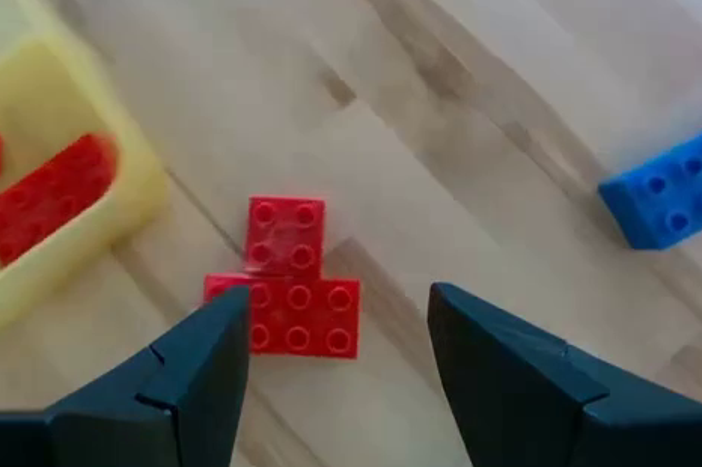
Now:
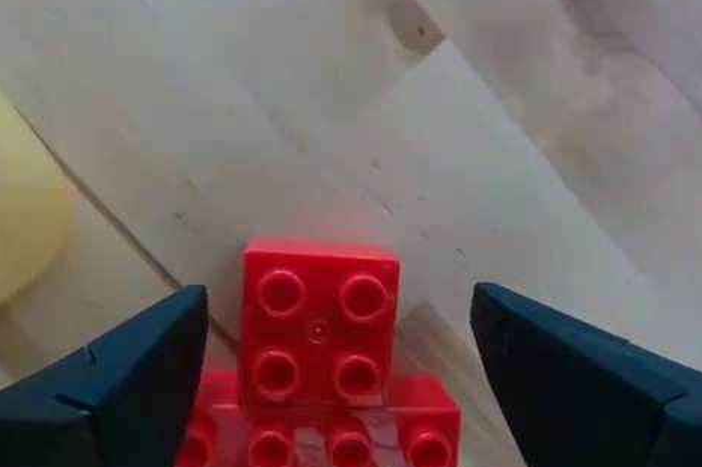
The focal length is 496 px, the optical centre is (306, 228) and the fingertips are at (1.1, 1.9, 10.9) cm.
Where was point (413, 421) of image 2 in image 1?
[332, 282]
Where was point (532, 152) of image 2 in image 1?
[407, 154]
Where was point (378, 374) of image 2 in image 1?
[313, 254]
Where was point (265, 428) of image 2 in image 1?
[256, 283]
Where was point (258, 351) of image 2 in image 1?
[252, 243]
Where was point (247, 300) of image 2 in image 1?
[249, 220]
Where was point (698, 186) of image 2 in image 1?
[506, 172]
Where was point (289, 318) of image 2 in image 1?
[269, 225]
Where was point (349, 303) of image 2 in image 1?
[299, 218]
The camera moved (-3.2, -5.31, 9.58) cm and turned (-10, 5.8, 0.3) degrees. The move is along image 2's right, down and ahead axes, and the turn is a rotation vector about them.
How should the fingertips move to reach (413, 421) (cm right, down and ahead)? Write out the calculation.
In image 1: (332, 282)
Lens distortion: small
Corrected for the turn = (332, 282) rotated by (10, -5.8, -0.3) degrees = (282, 195)
Disparity in y = 195 - 421 = -226 px
Pixels from centre = 195 - 228 = -33 px
Depth = (focal length * move down - pixels from centre * move ahead) / disparity = (496 * (-5.31) - (-33) * 9.58) / (-226) = (-2633.76 - (-316.14)) / (-226) = -2317.62 / (-226) = 10.3 cm
Right of the camera = (x - centre x) * depth / focal length = (413 - 306) * 10.3 / 496 = 2.2 cm
Down from the camera = (y - centre y) * depth / focal length = (421 - 228) * 10.3 / 496 = 4.0 cm
From the fingertips = (right, down, depth) - fingertips = (2.2, 4.0, 10.3) - (1.1, 1.9, 10.9) = (1.1, 2.1, -0.6) cm
Would the fingertips close on that exact spot? maybe
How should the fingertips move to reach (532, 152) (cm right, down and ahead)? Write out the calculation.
In image 1: (407, 154)
Lens distortion: small
Corrected for the turn = (407, 154) rotated by (10, -5.8, -0.3) degrees = (358, 64)
Disparity in x = 358 - 532 = -174 px
Pixels from centre = 358 - 306 = 52 px
Depth = (focal length * move right - pixels from centre * move ahead) / disparity = (496 * (-3.2) - 52 * 9.58) / (-174) = (-1587.2 - 498.16) / (-174) = -2085.36 / (-174) = 12.0 cm
Right of the camera = (x - centre x) * depth / focal length = (532 - 306) * 12.0 / 496 = 5.5 cm
Down from the camera = (y - centre y) * depth / focal length = (152 - 228) * 12.0 / 496 = -1.8 cm
From the fingertips = (right, down, depth) - fingertips = (5.5, -1.8, 12.0) - (1.1, 1.9, 10.9) = (4.4, -3.7, 1.1) cm
Would the fingertips close on that exact spot? no
